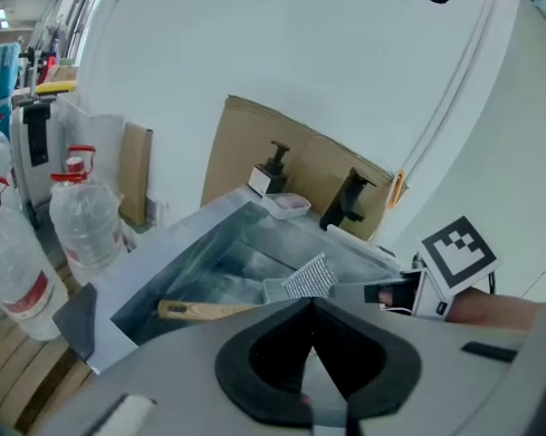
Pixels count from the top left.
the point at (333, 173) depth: 444 mm
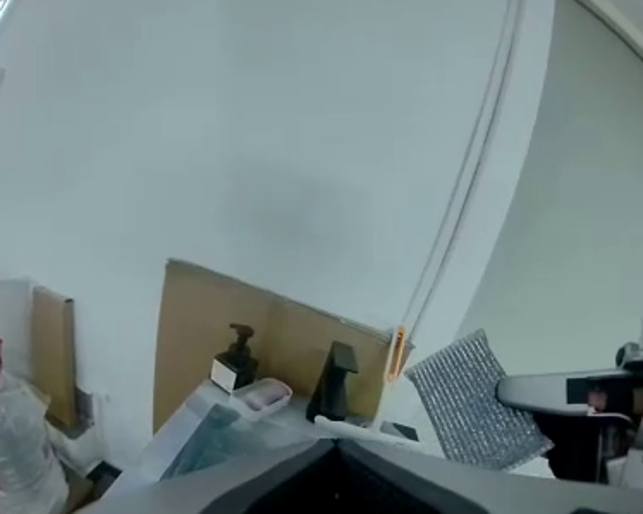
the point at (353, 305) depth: 569 mm
